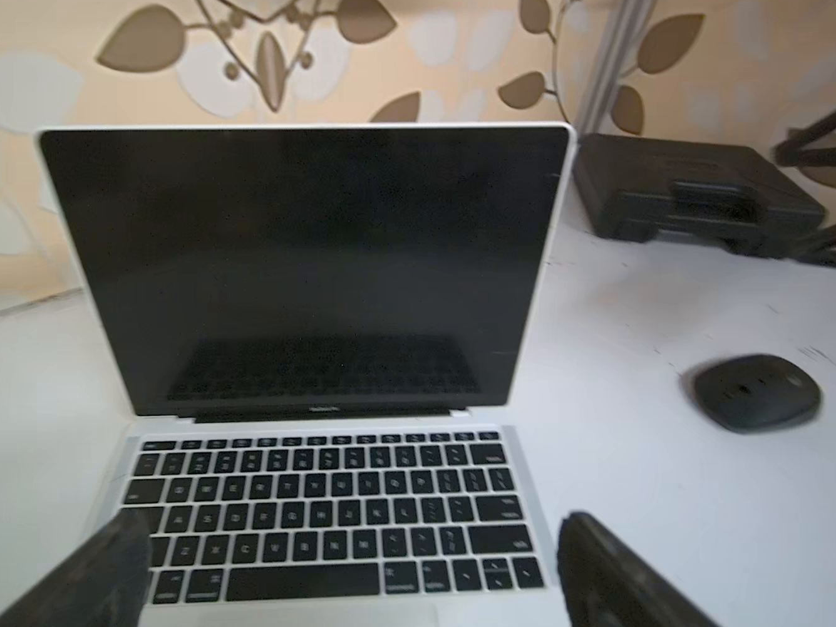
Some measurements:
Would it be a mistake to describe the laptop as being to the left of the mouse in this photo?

No.

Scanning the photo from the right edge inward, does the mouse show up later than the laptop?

No.

